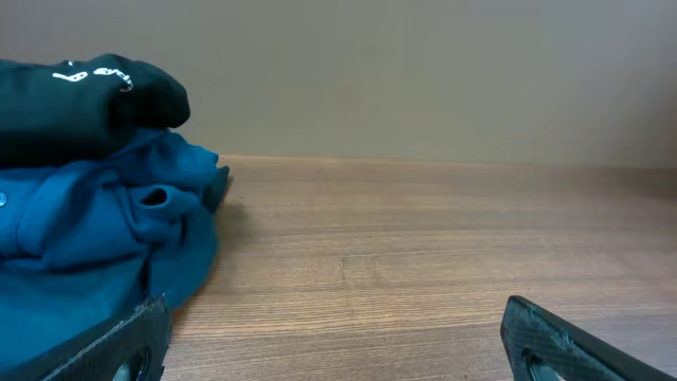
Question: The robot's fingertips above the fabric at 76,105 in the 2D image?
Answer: No.

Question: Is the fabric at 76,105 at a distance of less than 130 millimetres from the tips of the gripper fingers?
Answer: No.

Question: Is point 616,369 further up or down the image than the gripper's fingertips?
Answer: Down.

